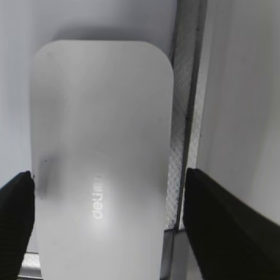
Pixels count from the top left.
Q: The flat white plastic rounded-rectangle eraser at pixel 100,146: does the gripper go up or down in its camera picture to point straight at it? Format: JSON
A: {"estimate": "up"}
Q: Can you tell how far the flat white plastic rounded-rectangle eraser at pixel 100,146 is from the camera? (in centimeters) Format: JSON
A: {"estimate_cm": 12.3}
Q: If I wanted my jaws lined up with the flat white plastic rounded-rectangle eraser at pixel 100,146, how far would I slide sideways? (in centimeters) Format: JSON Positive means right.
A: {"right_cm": -0.3}
